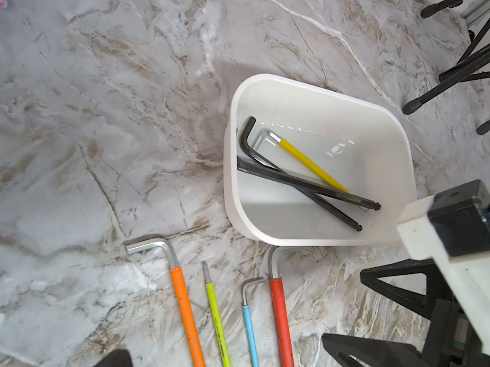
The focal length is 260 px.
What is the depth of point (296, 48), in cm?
36.5
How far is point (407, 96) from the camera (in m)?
0.455
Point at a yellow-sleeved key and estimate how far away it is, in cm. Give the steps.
Position in the image: (312, 165)
Opposite edges: (280, 141), (344, 191)
Size in pixels = √((344 - 280)² + (191 - 141)²) = 81 px
True size ≈ 10.8 cm
Distance from the camera = focal length · true size / size in pixels = 260 · 10.8 / 81 = 34.7 cm
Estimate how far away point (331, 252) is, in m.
0.337
